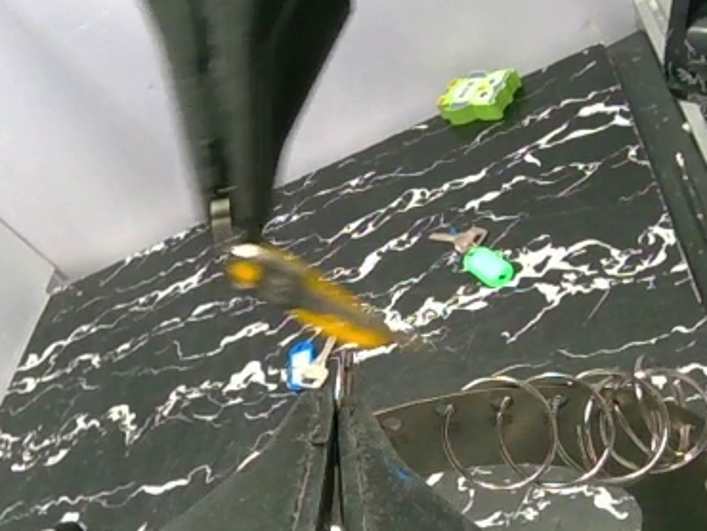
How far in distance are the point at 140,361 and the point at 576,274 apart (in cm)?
42.7

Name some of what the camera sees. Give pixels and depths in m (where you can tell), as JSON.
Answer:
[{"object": "blue key", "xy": [304, 360], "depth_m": 0.597}, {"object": "keyring", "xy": [570, 430]}, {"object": "green key", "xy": [478, 260], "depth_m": 0.570}, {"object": "orange key", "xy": [312, 295], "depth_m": 0.178}]

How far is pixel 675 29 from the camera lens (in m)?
0.422

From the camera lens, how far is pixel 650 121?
1.977ft

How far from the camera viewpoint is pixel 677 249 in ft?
1.597

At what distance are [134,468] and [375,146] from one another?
1.270 ft

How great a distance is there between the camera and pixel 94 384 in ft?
2.425

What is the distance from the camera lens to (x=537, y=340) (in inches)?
19.40

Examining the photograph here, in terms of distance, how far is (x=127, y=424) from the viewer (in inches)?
26.27

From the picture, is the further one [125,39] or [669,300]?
[125,39]

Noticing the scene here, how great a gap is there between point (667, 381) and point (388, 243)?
11.06 inches

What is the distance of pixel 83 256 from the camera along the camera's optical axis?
95.6 cm

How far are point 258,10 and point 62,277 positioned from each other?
89.9cm

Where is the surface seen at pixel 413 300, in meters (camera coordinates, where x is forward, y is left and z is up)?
(0.582, -0.047, -0.028)

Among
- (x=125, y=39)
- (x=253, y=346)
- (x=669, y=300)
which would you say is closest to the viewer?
(x=669, y=300)

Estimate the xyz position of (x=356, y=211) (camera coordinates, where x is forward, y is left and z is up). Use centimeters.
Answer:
(70.7, -0.3, 5.0)

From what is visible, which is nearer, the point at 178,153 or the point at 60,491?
the point at 60,491

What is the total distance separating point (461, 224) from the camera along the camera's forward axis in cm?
61.4
